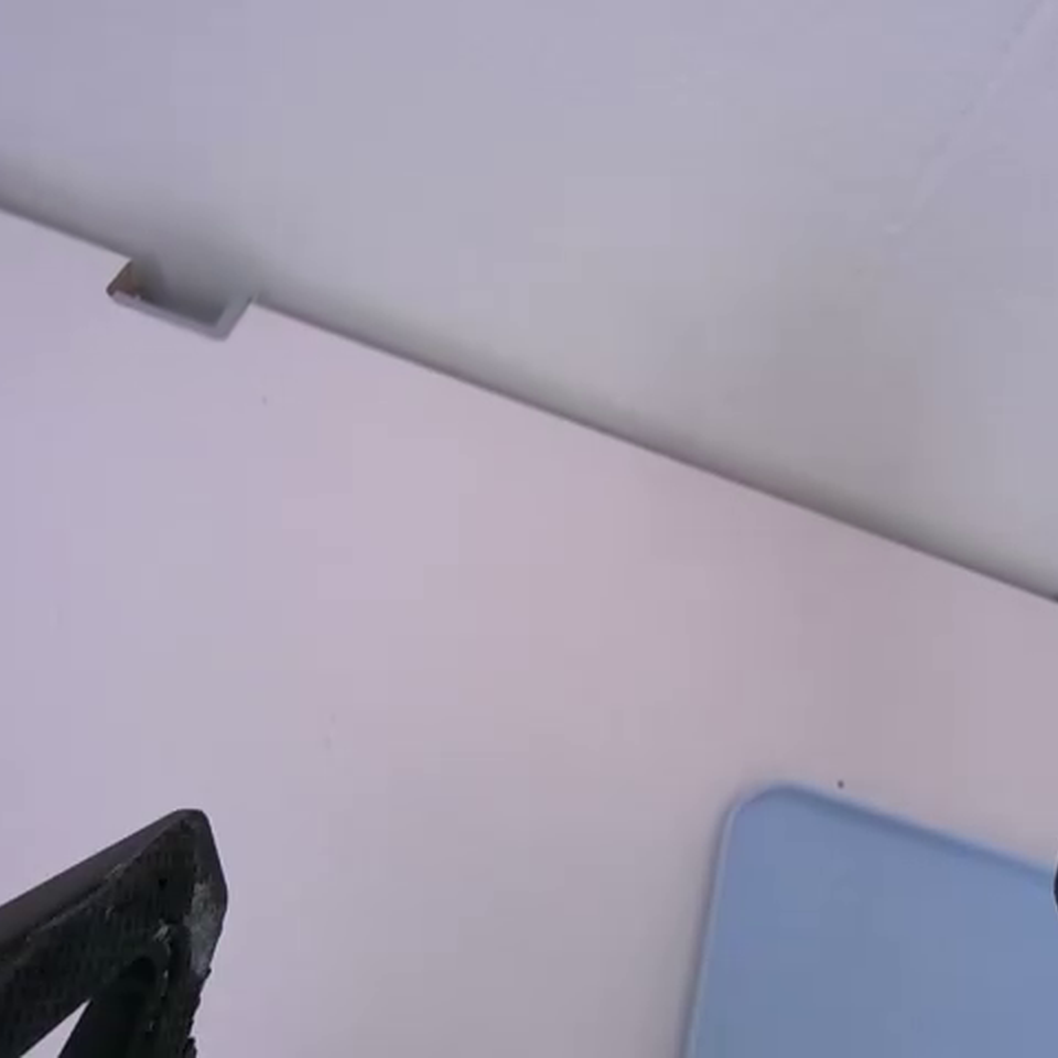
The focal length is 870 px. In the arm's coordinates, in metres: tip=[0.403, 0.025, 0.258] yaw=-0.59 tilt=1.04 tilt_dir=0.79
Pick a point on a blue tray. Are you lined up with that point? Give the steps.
Blue tray: at (867, 935)
Going straight down, the gripper lands at: (418, 1011)
Offset right in the picture ≈ 0.202 m
Offset up in the picture ≈ 0.034 m
Picture right, in the arm's axes = (cos(yaw), sin(yaw)) = (cos(-0.59), sin(-0.59)) = (0.831, -0.556)
Picture up, in the arm's axes = (-sin(yaw), cos(yaw)) = (0.556, 0.831)
Move = offset right × picture right + offset up × picture up = 0.202 × (0.831, -0.556) + 0.034 × (0.556, 0.831) = (0.187, -0.084) m
New position = tip + move = (0.403, 0.025) + (0.187, -0.084) = (0.590, -0.059) m
Length of the move = √(0.187² + (-0.084)²) = 0.205 m
Lined up (within 0.02 m)? 0.205 ≥ 0.02, so no
